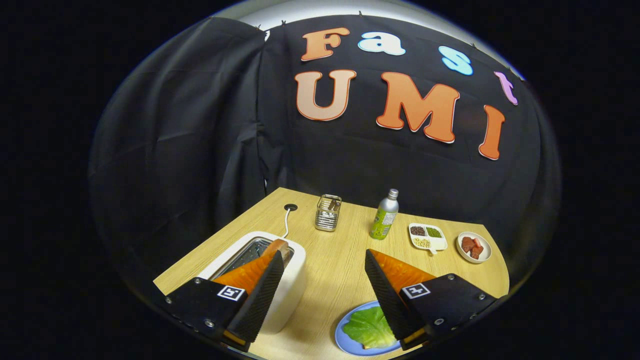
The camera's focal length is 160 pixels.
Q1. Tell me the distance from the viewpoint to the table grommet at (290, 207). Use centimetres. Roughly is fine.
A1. 63

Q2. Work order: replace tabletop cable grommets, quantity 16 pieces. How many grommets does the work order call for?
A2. 16 pieces

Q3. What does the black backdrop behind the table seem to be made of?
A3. It seems to be made of fabric, hung like a curtain.

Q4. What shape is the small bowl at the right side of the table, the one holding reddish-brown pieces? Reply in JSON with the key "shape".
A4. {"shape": "round"}

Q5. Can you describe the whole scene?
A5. A two-jawed gripper with black and orange jaws reaches over a light wood-look table, seen through a round fisheye view. On the table are a white toaster, a bottle, a blue plate with a green leaf, and some small dishes of food. Behind it hangs a black curtain with big colourful letters reading "Fast UMI".

